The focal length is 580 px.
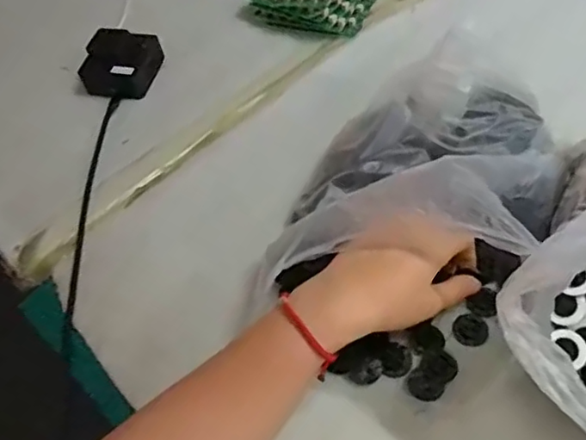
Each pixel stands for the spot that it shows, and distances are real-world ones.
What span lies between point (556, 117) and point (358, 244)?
0.300 meters

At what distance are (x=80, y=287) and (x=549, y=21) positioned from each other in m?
0.571

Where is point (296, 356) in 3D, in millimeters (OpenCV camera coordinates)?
(2, 90, 389)

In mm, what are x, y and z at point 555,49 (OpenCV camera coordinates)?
(288, -187, 628)

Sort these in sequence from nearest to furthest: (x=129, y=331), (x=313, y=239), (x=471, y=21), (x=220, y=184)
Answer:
(x=313, y=239)
(x=129, y=331)
(x=220, y=184)
(x=471, y=21)

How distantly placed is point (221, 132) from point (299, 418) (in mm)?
307

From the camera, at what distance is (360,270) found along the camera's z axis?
0.405 m

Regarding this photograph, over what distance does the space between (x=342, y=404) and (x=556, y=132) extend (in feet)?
1.112

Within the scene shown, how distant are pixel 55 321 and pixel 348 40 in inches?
17.00

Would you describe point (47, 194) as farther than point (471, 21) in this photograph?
No

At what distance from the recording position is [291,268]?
0.426 m

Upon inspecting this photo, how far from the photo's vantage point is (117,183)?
0.576 m

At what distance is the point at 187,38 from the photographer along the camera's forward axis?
705mm

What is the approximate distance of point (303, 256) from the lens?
1.388ft

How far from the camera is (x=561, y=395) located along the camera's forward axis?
313mm

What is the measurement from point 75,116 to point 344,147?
30.1 centimetres

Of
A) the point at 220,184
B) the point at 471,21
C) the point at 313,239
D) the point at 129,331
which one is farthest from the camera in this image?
the point at 471,21

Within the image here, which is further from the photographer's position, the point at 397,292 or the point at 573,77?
the point at 573,77

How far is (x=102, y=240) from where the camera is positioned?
534 mm

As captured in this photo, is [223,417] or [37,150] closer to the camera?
[223,417]

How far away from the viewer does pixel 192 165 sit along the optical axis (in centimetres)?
58.4

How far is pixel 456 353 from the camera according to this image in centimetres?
44.2

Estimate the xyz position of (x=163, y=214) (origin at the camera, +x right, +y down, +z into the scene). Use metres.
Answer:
(-0.121, -0.005, 0.547)
